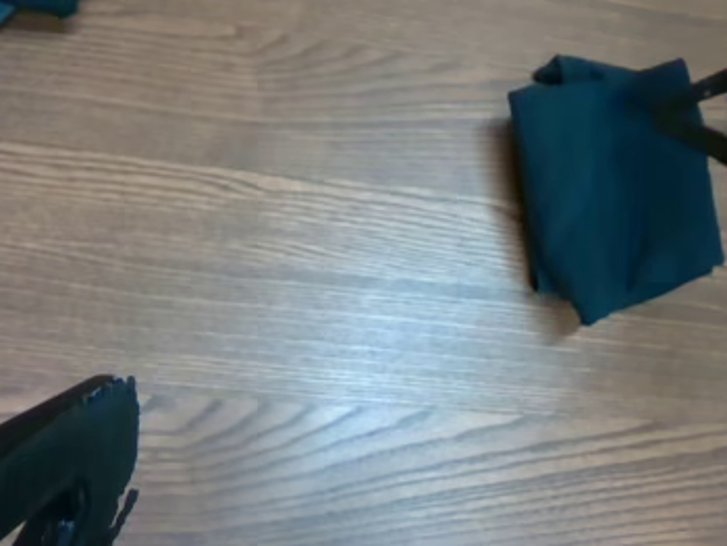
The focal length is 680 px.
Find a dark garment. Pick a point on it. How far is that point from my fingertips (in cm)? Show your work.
Where the fingertips would meet: pixel (452, 415), depth ~ 9.5 cm
Dark garment: pixel (615, 181), depth ~ 51.9 cm
Forward = object depth - fingertip depth = 51.9 - 9.5 = 42.4 cm
Right of the fingertips ~ 12.1 cm
Down from the fingertips ~ -3.0 cm
Distance = sqrt(forward**2 + right**2 + down**2) = sqrt(42.4**2 + 12.1**2 + (-3.0)**2) = 44.2 cm
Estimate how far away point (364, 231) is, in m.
0.51
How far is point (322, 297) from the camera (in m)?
0.48
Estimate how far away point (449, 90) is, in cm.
56.8
